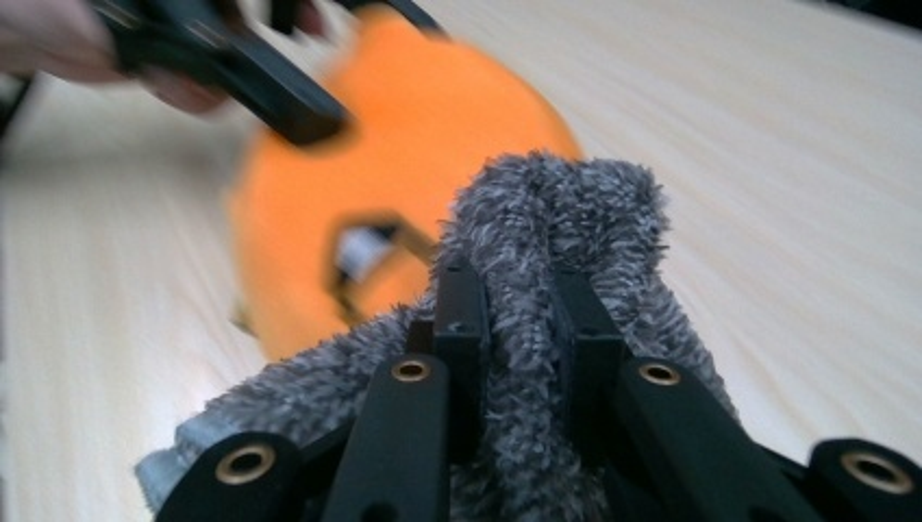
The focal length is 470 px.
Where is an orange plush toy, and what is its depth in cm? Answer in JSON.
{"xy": [340, 201], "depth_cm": 14.2}
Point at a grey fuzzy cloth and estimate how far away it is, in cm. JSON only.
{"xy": [549, 212], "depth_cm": 10.7}
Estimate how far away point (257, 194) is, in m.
0.144
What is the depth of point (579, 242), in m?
0.108
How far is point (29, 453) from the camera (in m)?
0.172
